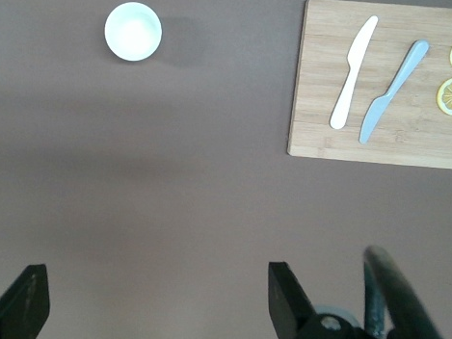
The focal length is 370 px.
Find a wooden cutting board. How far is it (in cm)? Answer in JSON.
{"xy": [414, 135], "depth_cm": 57.1}
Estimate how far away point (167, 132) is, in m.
0.600
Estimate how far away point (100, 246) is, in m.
0.637
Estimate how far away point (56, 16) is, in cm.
57.7
